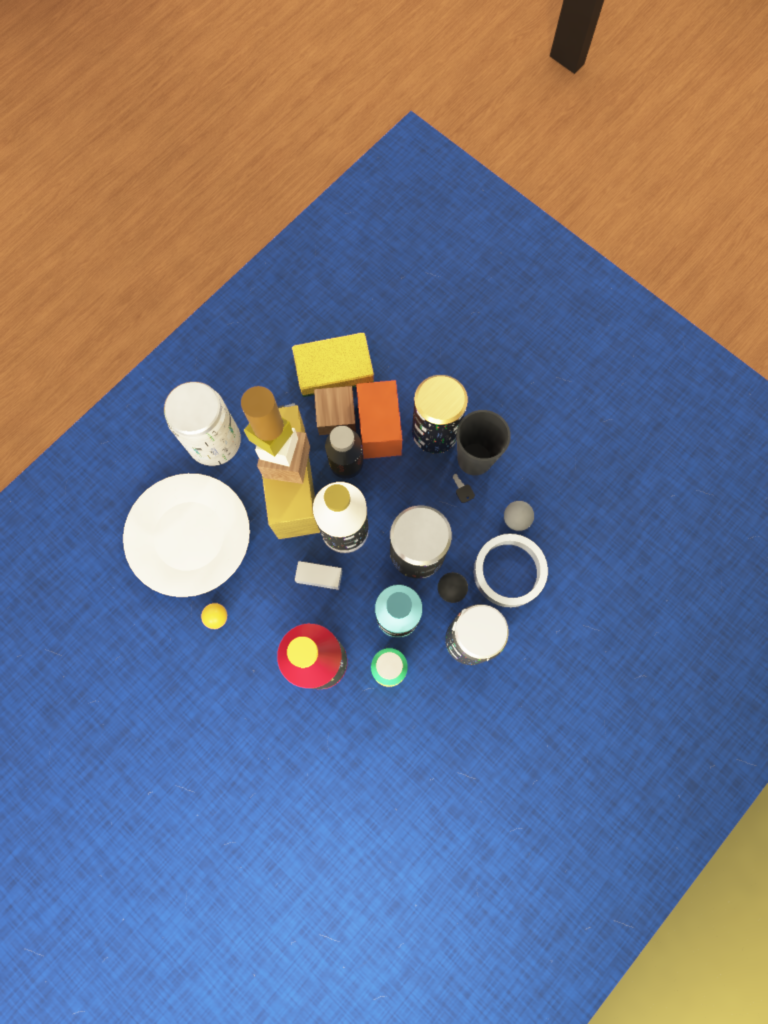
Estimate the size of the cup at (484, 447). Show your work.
True span ~ 8.1 cm
Opposite edges: (484, 410), (484, 472)
Span in the image = 472 - 410 = 62 px
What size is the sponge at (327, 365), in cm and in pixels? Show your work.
True span ~ 10.2 cm
Opposite edges: (297, 371), (369, 357)
Span in the image = sqrt((369 - 297)**2 + (371 - 357)**2) = 73 px
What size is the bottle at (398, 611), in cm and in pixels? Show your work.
True span ~ 6.1 cm
Opposite edges: (398, 585), (398, 636)
Span in the image = 636 - 585 = 51 px
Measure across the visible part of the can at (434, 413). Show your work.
True span ~ 6.2 cm
Opposite edges: (413, 411), (463, 416)
Span in the image = sqrt((463 - 413)**2 + (416 - 411)**2) = 50 px
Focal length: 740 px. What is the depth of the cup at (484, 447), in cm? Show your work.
Depth = focal length * true span / span in the image = 740 * 8.1 / 62 = 96.7 cm
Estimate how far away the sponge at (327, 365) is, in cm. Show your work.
Depth = focal length * true span / span in the image = 740 * 10.2 / 73 = 103.4 cm
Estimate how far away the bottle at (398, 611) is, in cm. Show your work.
Depth = focal length * true span / span in the image = 740 * 6.1 / 51 = 88.5 cm
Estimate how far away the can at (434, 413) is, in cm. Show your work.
Depth = focal length * true span / span in the image = 740 * 6.2 / 50 = 91.8 cm
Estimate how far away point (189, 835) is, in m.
0.915
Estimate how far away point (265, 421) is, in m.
0.762
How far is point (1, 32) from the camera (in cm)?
203.7
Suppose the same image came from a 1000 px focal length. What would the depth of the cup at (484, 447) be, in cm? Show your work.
Depth = focal length * true span / span in the image = 1000 * 8.1 / 62 = 130.6 cm
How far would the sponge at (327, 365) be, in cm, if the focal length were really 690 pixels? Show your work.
Depth = focal length * true span / span in the image = 690 * 10.2 / 73 = 96.4 cm
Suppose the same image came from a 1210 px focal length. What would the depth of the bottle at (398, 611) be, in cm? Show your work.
Depth = focal length * true span / span in the image = 1210 * 6.1 / 51 = 144.7 cm
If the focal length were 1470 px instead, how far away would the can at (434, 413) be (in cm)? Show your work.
Depth = focal length * true span / span in the image = 1470 * 6.2 / 50 = 182.3 cm
